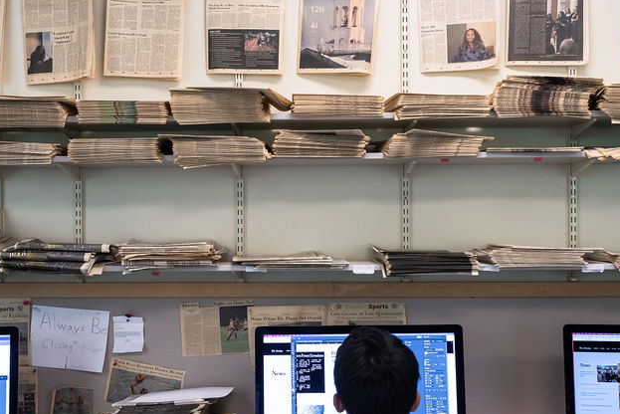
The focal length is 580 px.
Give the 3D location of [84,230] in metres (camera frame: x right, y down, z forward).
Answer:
(-0.76, 0.08, 2.05)

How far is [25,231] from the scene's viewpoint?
207 centimetres

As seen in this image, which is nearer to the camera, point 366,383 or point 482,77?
point 366,383

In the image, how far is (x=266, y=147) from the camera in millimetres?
1793

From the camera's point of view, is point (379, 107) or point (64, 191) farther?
point (64, 191)

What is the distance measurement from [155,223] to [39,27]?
2.51ft

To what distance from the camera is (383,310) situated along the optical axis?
6.34 feet

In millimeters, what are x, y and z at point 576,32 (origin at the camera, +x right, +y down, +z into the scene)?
(883, -578, 1873)

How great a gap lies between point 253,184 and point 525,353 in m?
1.08

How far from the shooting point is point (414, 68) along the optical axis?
6.33 feet

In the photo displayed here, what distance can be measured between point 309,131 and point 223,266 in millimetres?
476

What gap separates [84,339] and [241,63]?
1.06 meters

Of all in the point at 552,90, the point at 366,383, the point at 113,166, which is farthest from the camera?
the point at 113,166

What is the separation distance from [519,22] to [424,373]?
3.85ft

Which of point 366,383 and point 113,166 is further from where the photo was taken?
point 113,166

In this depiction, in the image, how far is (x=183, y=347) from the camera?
1987 mm

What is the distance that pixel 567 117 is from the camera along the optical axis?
167cm

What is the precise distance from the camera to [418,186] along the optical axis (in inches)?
76.6

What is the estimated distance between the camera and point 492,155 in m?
1.70

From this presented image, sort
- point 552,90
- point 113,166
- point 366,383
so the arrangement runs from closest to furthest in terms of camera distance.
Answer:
point 366,383, point 552,90, point 113,166

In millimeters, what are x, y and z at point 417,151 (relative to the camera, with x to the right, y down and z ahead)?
(317, -162, 1696)

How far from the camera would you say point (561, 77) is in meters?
1.66

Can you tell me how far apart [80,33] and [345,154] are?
1.01m
